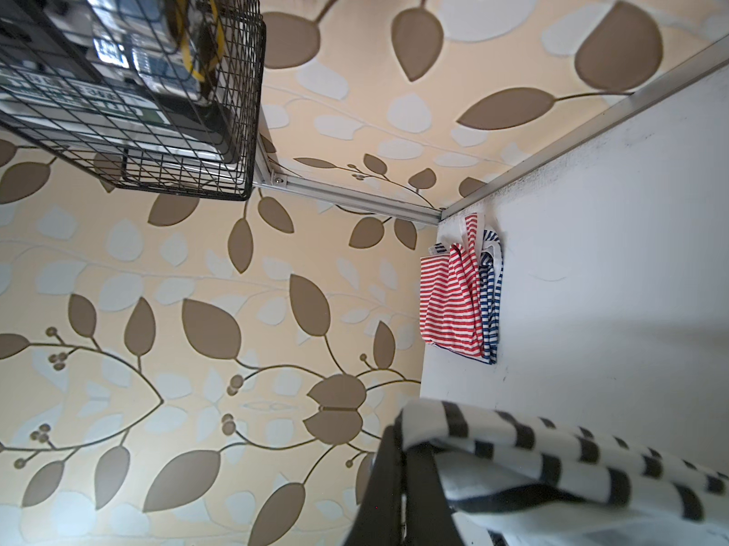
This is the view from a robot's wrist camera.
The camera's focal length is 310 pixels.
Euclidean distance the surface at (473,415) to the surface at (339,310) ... 69 centimeters
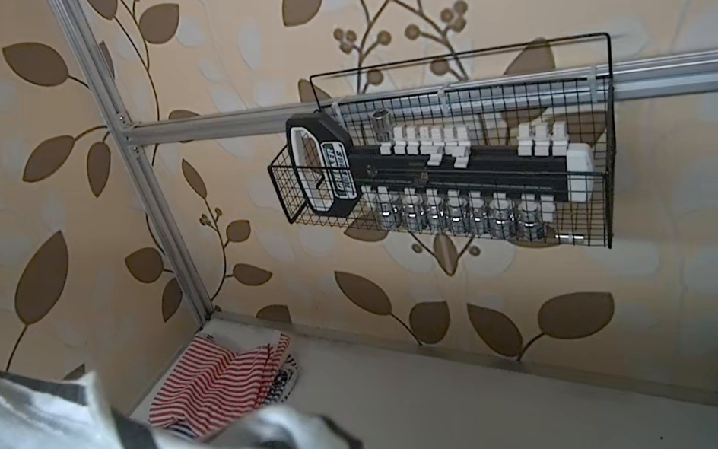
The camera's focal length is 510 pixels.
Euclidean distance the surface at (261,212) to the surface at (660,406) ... 64 centimeters
